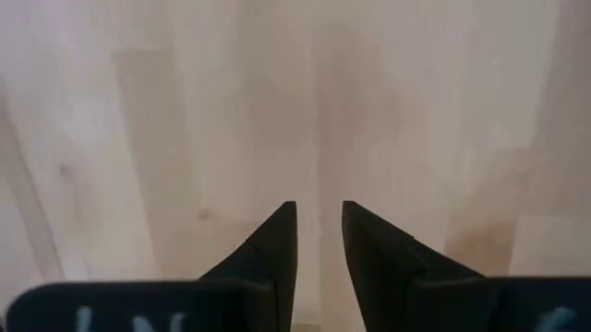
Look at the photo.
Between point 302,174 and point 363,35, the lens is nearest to point 363,35.
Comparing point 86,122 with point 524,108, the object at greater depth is point 86,122.
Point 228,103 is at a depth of 20 centimeters.
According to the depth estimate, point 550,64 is 17 centimeters from the camera.
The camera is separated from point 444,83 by 18 centimeters.
